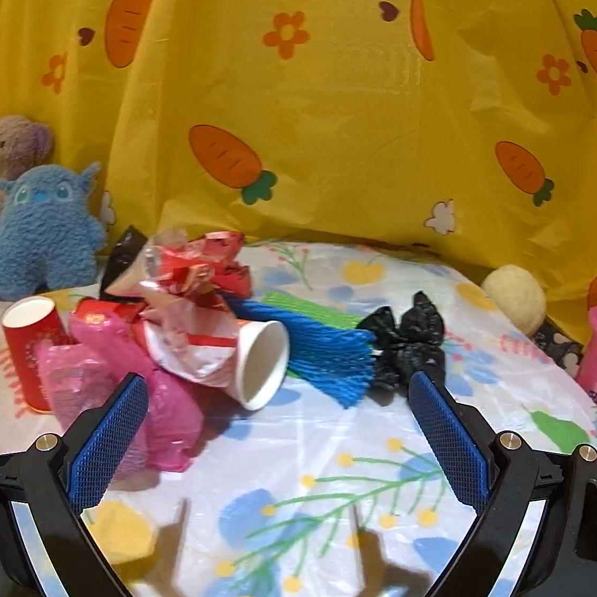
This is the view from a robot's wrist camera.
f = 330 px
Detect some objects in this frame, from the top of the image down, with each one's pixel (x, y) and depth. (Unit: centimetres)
black plastic bag: [130, 245], 32.2 cm
cream plush ball: [512, 288], 44.6 cm
green plastic strip: [327, 316], 33.3 cm
red paper cup: [28, 322], 18.8 cm
red and white wrapper: [188, 330], 17.3 cm
black plastic bag: [409, 347], 25.9 cm
blue plastic bristle bundle: [340, 363], 26.9 cm
pink plastic bag: [76, 379], 15.2 cm
pink plastic bag: [173, 424], 17.8 cm
blue plastic bristle bundle: [464, 467], 6.4 cm
blue plastic bristle bundle: [92, 471], 6.4 cm

